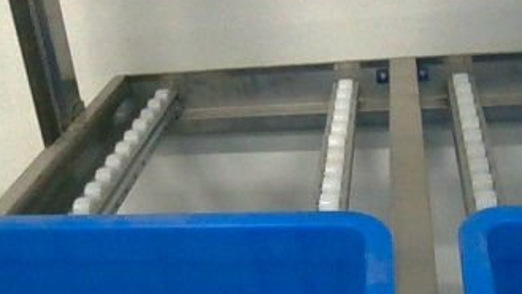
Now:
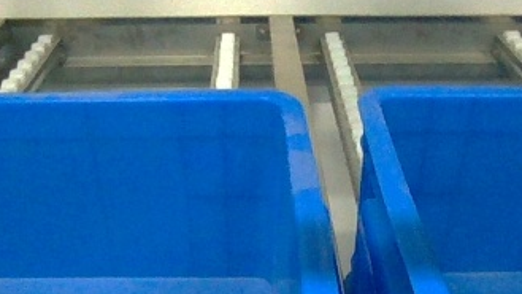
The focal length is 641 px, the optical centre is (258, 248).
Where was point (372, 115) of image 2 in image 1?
[473, 244]
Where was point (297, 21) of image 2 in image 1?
[421, 63]
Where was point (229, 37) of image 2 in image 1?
[346, 84]
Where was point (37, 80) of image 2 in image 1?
[152, 137]
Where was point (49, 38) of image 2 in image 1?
[166, 93]
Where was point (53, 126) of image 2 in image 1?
[125, 250]
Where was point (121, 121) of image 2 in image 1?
[194, 247]
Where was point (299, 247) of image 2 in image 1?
out of view
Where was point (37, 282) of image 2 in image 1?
out of view
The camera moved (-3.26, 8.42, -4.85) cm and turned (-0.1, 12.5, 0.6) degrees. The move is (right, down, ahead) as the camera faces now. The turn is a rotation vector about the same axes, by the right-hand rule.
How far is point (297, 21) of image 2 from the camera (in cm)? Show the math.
In image 1: (421, 63)
Lens distortion: small
Corrected for the turn = (421, 63) rotated by (0.1, -12.5, -0.6) degrees = (276, 66)
Parallax in y = 66 - 21 = 45 px
Pixels from centre = 66 - 248 = -182 px
Depth = (focal length * move down - pixels from centre * move ahead) / parallax = (641 * 8.42 - (-182) * (-4.85)) / 45 = (5397.22 - 882.7) / 45 = 4514.52 / 45 = 100.3 cm
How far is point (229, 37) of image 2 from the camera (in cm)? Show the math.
In image 1: (346, 84)
Lens distortion: small
Corrected for the turn = (346, 84) rotated by (0.1, -12.5, -0.6) degrees = (204, 84)
Parallax in y = 84 - 37 = 47 px
Pixels from centre = 84 - 248 = -164 px
Depth = (focal length * move down - pixels from centre * move ahead) / parallax = (641 * 8.42 - (-164) * (-4.85)) / 47 = (5397.22 - 795.4) / 47 = 4601.82 / 47 = 97.9 cm
